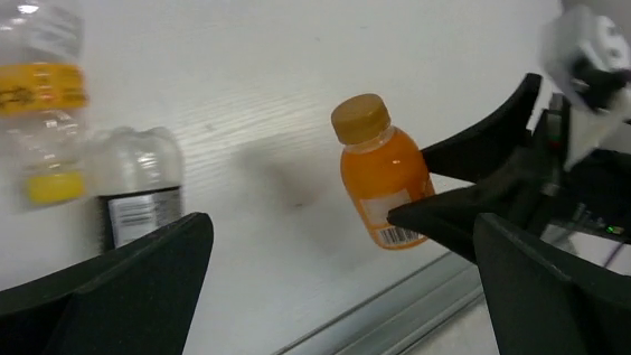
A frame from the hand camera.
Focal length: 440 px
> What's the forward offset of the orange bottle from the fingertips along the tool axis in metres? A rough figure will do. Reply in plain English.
That'd be 0.11 m.
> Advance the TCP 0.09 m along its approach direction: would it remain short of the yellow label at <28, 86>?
yes
